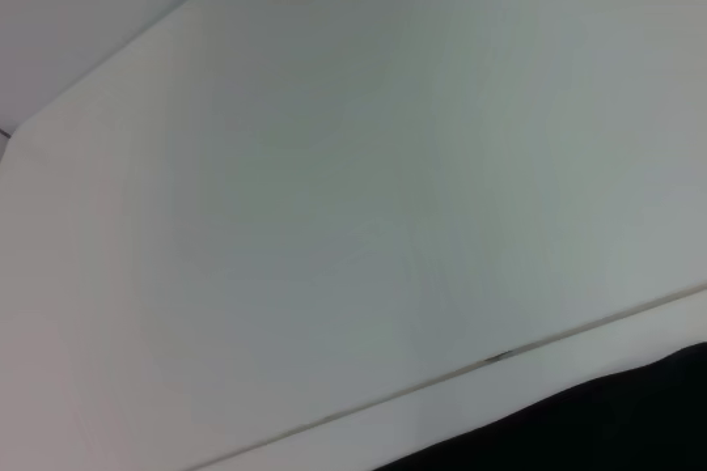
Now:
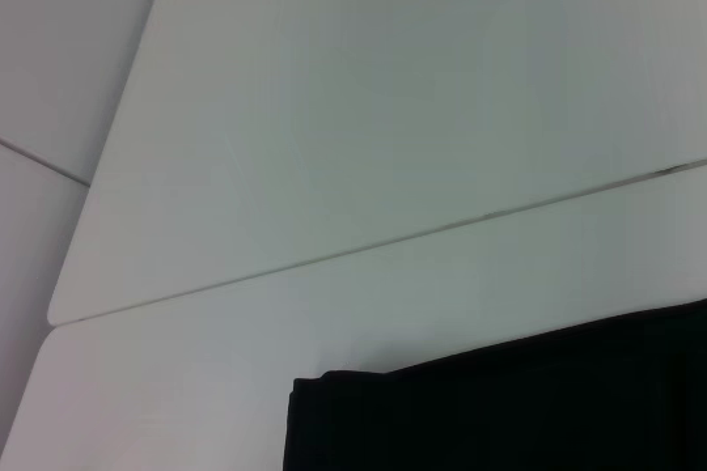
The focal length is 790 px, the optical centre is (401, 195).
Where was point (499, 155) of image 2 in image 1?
[336, 350]
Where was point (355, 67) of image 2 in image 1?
[189, 263]
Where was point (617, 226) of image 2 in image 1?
[455, 423]
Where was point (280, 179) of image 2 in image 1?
[110, 393]
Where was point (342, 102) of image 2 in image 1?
[176, 302]
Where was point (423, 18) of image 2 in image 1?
[257, 211]
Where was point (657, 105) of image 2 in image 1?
[482, 290]
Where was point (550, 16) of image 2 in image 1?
[377, 204]
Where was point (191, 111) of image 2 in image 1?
[16, 321]
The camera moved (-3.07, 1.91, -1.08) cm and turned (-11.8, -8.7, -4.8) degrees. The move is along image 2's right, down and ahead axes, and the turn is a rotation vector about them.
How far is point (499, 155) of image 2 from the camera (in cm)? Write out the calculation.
In image 1: (336, 350)
Lens distortion: small
Corrected for the turn = (336, 350) rotated by (11.8, 8.7, 4.8) degrees = (451, 184)
Disparity in x = 451 - 499 = -48 px
Pixels from centre = 451 - 401 = 50 px
Depth = (focal length * move right - pixels from centre * move ahead) / disparity = (790 * (-3.07) - 50 * (-1.08)) / (-48) = (-2425.3 - (-54)) / (-48) = -2371.3 / (-48) = 49.4 cm
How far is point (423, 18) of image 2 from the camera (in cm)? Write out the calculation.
In image 1: (257, 211)
Lens distortion: small
Corrected for the turn = (257, 211) rotated by (11.8, 8.7, 4.8) degrees = (383, 40)
Disparity in x = 383 - 423 = -40 px
Pixels from centre = 383 - 401 = -18 px
Depth = (focal length * move right - pixels from centre * move ahead) / disparity = (790 * (-3.07) - (-18) * (-1.08)) / (-40) = (-2425.3 - 19.44) / (-40) = -2444.74 / (-40) = 61.1 cm
